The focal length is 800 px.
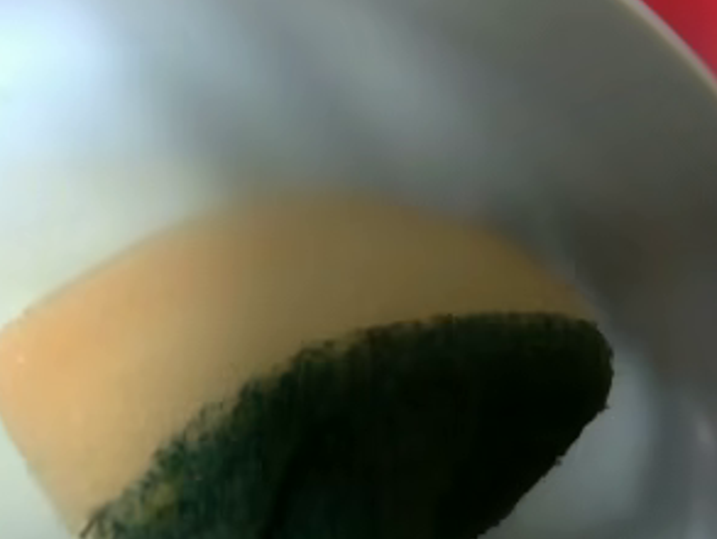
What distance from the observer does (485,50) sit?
0.091 meters

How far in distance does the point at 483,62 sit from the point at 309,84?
20 mm

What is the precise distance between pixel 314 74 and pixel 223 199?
0.016 m

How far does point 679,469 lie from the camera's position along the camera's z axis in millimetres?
113

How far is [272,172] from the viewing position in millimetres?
87

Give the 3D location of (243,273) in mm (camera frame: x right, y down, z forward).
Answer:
(-12, 0, 81)

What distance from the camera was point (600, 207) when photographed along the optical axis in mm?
101

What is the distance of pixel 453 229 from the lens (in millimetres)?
96

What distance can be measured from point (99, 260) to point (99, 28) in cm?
2.3

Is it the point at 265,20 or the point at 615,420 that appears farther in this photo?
the point at 615,420

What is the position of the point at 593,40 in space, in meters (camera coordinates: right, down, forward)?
(0.027, -0.026, 0.095)

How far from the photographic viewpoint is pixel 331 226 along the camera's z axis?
0.088 meters

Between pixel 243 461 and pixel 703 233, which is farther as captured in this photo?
pixel 703 233

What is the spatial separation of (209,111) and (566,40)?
0.137ft

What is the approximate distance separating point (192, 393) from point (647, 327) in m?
0.064

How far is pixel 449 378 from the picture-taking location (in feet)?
0.256

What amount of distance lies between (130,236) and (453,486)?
42 millimetres

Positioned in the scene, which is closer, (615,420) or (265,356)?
(265,356)

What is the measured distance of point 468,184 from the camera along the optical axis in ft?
0.314

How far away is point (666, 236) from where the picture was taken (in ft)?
0.345

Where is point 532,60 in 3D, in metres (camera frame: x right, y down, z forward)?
(0.020, -0.024, 0.093)
